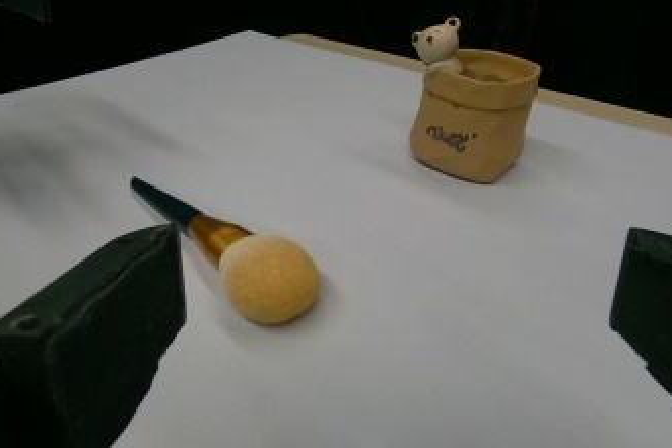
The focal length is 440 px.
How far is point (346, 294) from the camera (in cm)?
23.6
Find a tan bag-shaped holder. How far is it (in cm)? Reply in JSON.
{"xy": [467, 130], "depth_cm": 30.1}
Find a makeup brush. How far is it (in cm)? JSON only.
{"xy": [264, 266], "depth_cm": 21.0}
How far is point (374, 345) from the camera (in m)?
0.209
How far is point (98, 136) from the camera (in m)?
0.400
